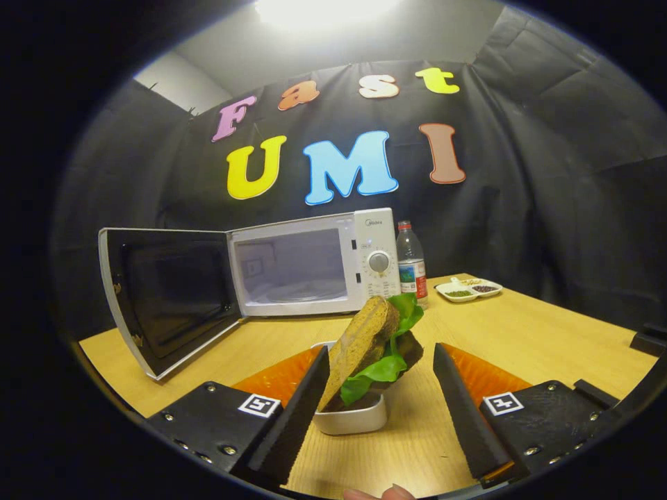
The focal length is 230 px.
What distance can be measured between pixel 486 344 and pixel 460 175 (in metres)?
0.71

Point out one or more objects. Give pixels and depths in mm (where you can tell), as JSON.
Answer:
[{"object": "water bottle", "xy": [410, 264]}, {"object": "small pale tray", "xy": [351, 420]}, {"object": "wooden table", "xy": [545, 340], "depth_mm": 181}, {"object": "white microwave", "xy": [308, 267], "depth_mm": 530}, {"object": "black block", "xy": [652, 340]}]

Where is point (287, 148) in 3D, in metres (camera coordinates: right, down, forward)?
(-0.214, -0.479, 0.857)

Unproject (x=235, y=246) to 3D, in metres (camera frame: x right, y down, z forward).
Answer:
(-0.236, -0.010, 0.512)

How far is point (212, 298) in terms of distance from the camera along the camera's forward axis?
17.62 inches

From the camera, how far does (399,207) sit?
0.74m

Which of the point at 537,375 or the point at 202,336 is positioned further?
the point at 202,336

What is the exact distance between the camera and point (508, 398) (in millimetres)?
48

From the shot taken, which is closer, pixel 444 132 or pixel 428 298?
pixel 428 298

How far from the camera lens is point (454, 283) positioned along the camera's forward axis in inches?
20.86

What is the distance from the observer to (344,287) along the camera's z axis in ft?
1.66

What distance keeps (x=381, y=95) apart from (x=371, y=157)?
41.5 cm

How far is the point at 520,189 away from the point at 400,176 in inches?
17.69

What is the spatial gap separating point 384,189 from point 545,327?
0.67 metres

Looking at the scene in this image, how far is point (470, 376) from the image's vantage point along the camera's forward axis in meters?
0.08

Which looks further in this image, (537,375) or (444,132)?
(444,132)

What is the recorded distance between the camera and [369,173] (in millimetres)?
757

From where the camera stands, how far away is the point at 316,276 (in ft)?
1.74
